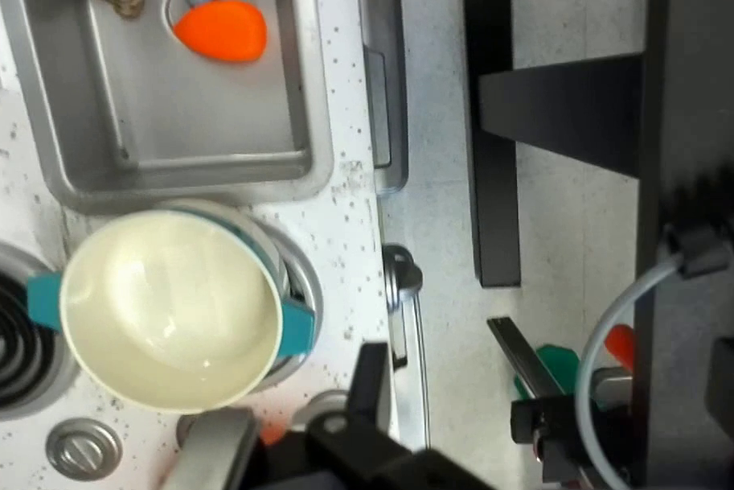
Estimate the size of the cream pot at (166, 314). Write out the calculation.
Actual size ≈ 11.7 cm
Opposite edges: (135, 403), (206, 219)
Apparent size = √((206 − 135)² + (403 − 219)²) = 197 px
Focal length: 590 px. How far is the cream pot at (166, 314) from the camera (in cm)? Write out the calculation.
Distance from the camera = focal length × actual size / apparent size = 590 × 11.7 / 197 = 35.0 cm
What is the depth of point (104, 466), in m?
0.43
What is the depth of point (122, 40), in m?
0.42
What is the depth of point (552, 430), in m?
0.26
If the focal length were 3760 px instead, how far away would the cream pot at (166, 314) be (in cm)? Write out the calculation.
Distance from the camera = focal length × actual size / apparent size = 3760 × 11.7 / 197 = 223.3 cm
